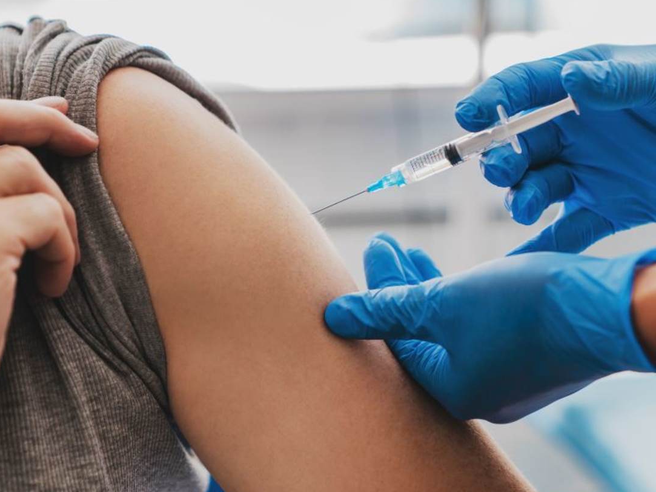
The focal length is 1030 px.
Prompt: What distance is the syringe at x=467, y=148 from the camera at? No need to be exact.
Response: ~531 mm.

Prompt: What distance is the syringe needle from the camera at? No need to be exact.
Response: ~511 mm.

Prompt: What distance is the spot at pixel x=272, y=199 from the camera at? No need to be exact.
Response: ~474 mm.

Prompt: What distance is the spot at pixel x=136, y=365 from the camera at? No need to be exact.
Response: ~451 mm.

